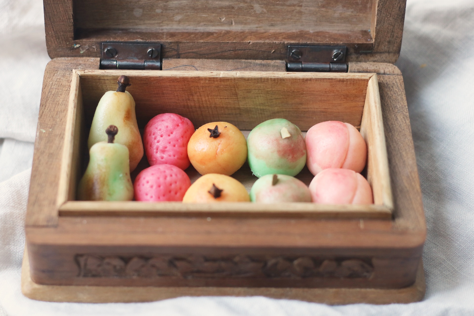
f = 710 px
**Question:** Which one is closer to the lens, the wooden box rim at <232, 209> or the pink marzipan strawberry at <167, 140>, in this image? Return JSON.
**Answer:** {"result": "wooden box rim"}

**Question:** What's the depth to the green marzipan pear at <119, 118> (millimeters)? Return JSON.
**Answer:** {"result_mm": 370}

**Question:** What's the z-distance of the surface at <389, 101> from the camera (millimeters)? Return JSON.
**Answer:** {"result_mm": 379}

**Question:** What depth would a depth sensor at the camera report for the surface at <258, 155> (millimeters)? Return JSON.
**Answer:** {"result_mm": 374}

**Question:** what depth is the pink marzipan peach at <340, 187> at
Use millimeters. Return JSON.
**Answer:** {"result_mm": 347}

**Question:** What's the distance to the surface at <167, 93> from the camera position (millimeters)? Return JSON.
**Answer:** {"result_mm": 390}

